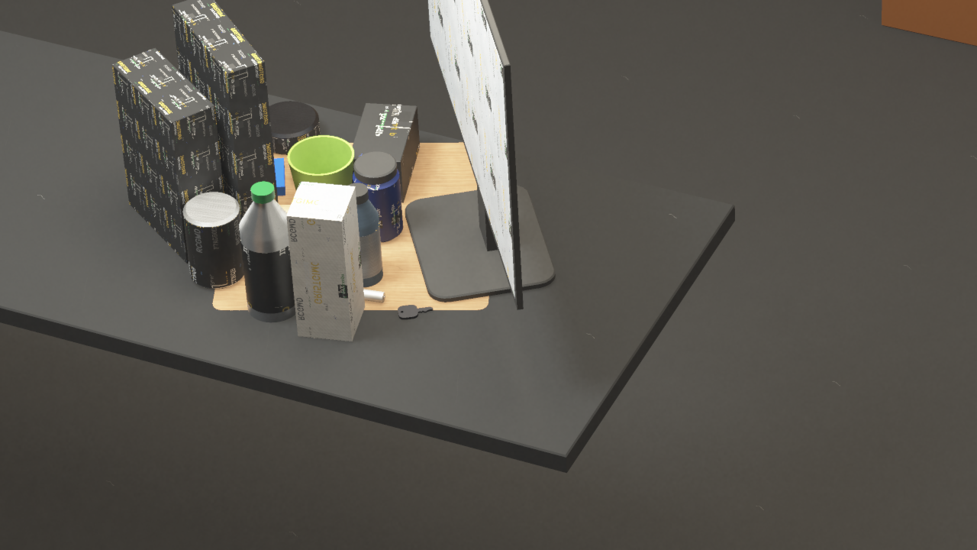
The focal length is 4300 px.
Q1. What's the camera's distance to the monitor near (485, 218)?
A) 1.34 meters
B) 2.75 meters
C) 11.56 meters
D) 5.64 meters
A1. D

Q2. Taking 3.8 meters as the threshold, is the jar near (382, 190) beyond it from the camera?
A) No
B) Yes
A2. B

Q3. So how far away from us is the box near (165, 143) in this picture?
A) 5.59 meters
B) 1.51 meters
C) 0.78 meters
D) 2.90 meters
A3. A

